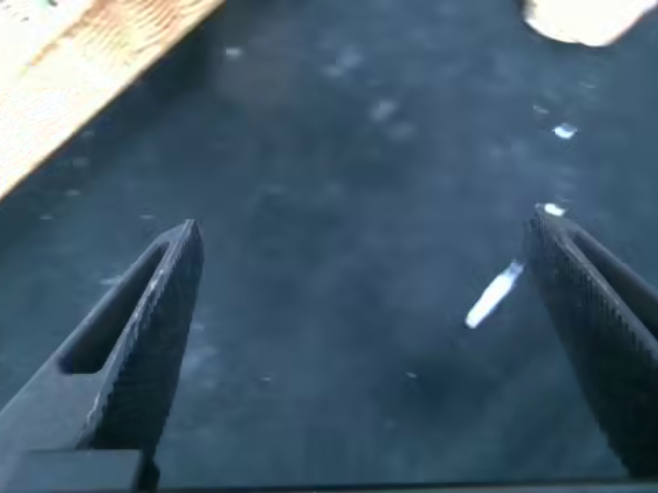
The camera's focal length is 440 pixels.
Q: Any idea how far pixel (444,117) is from pixel (543,60) (centimeters)?
A: 6.8
Q: What distance separates pixel (222,228) from the camera (centimeters)?
A: 23.9
Q: I want to know how far pixel (136,244) is from the camera. (Unit: centimeters)
A: 23.8
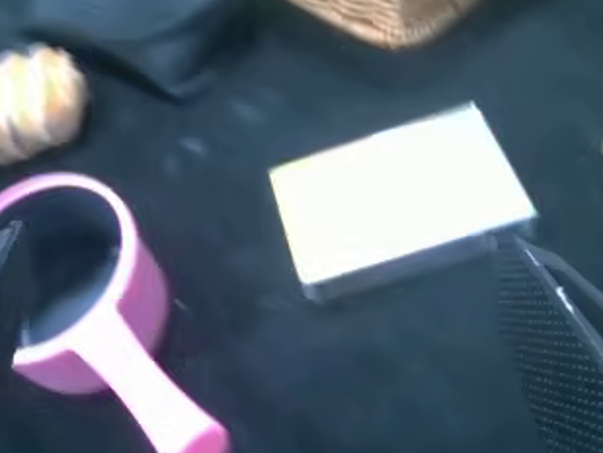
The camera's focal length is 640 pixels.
Q: Any idea how far pixel (274,174) is from pixel (198,250) (centimeters)?
A: 5.2
Q: What distance separates pixel (274,174) from the camera (centimeters)?
A: 30.0
Q: I want to know how far pixel (125,51) is from the camera. (Unit: centimeters)
A: 36.5
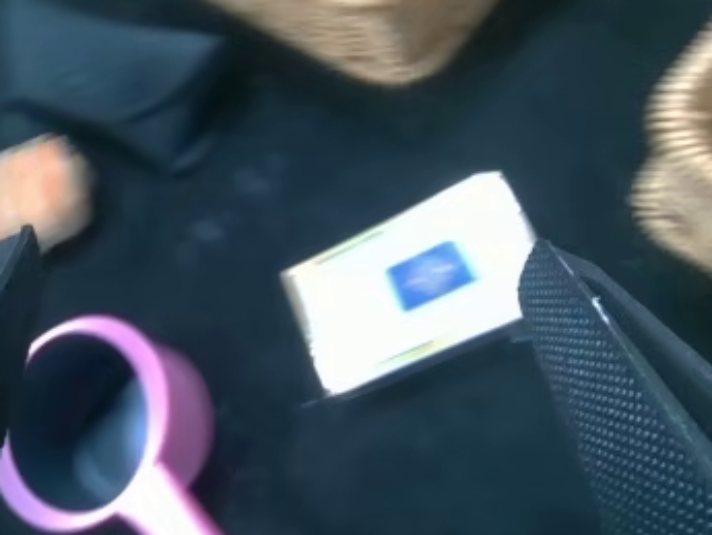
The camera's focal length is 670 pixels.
Q: Any idea how far pixel (353,226) is from pixel (554,207) (centimeters)?
A: 8.5
Q: What distance separates pixel (554,207) from the camera (centimeters)?
A: 29.7
Q: I want to know how far pixel (353,226) is from the camera. (Unit: centimeters)
A: 31.8
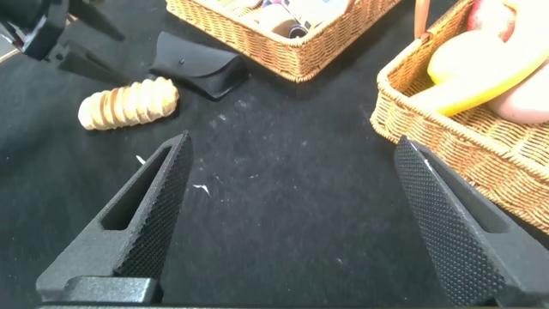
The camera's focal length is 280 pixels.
Q: Any idea how far pixel (255,132) is from pixel (179,43) (centimeters)?
A: 20.3
Q: What distance separates pixel (255,132) from the camera (centimeters)?
A: 36.1
Q: I want to know how far pixel (160,13) is from the camera. (Unit: centimeters)
A: 58.0
